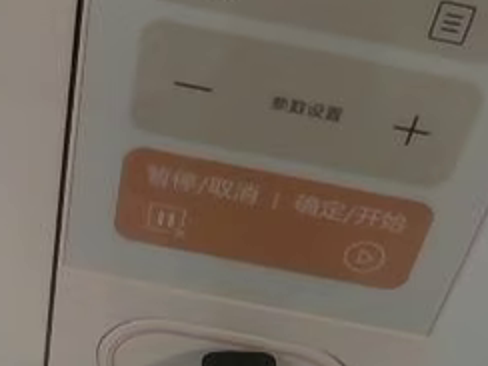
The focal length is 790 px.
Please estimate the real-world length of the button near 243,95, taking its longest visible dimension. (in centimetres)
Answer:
5.8cm
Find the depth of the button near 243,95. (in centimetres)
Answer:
13.7cm
